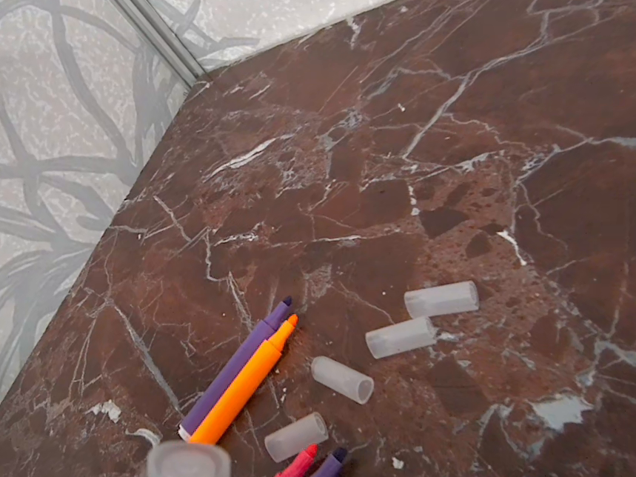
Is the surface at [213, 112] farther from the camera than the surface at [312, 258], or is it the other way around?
The surface at [213, 112], I'd say.
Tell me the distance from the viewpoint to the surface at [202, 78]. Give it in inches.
I'd say 29.9 in.
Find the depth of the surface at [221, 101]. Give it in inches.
The depth is 26.3 in.
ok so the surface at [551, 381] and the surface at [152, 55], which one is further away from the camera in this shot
The surface at [152, 55] sits farther back.
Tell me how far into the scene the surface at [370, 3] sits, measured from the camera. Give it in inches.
Around 24.5 in.
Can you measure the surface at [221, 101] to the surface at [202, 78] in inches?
4.6 in or so.
